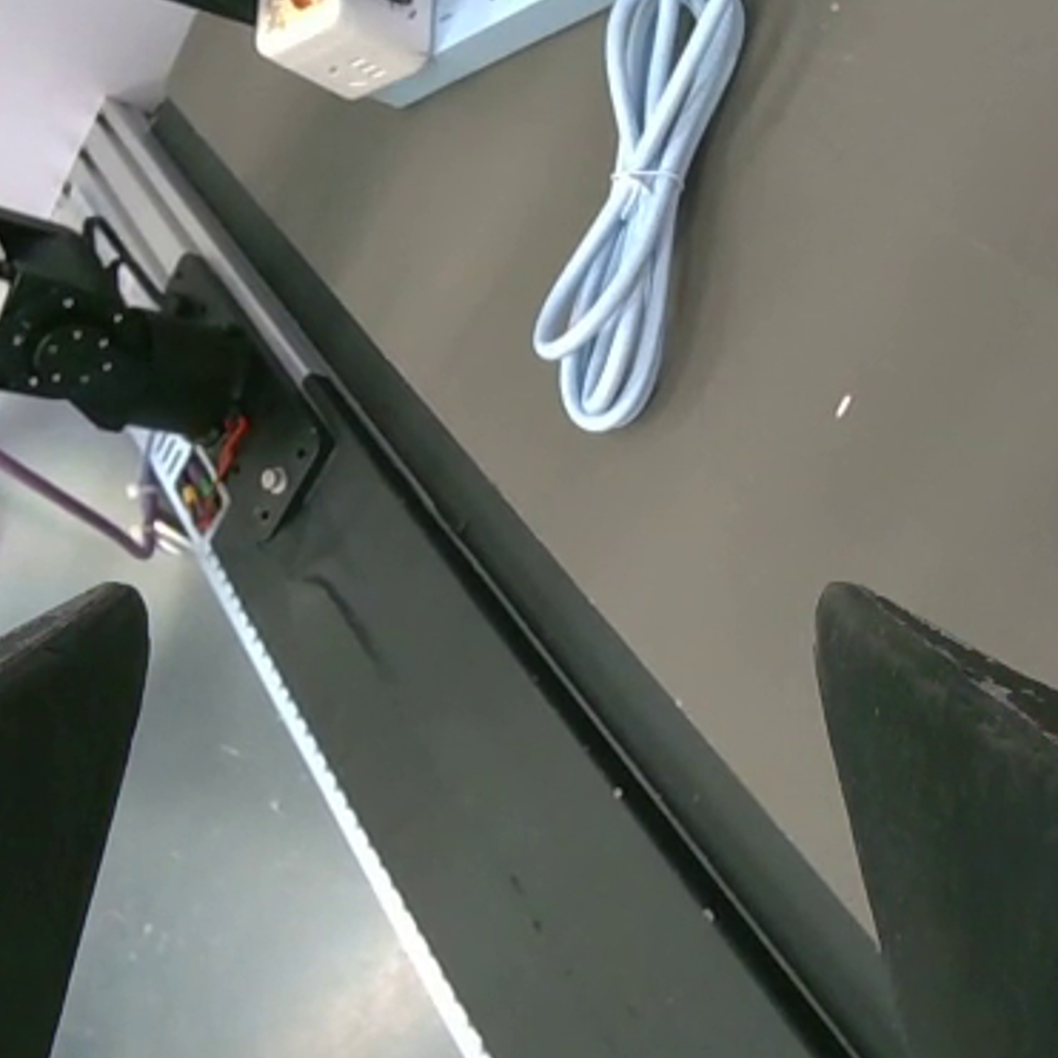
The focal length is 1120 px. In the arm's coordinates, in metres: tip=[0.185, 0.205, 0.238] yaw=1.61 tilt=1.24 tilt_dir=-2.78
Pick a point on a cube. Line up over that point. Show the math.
Cube: pixel (335, 12)
Where the gripper would land: (1036, 671)
Error right in the picture ≈ -0.223 m
Error up in the picture ≈ 0.273 m
Picture right, in the arm's axes = (cos(yaw), sin(yaw)) = (cos(1.61), sin(1.61)) = (-0.039, 0.999)
Picture up, in the arm's axes = (-sin(yaw), cos(yaw)) = (-0.999, -0.039)
Move = error right · picture right + error up · picture up = -0.223 · (-0.039, 0.999) + 0.273 · (-0.999, -0.039) = (-0.264, -0.233) m
Target = tip + move = (0.185, 0.205) + (-0.264, -0.233) = (-0.079, -0.028) m
Length of the move = √((-0.264)² + (-0.233)²) = 0.352 m
Lined up to begin with (within 0.02 m)? 0.352 ≥ 0.02, so no
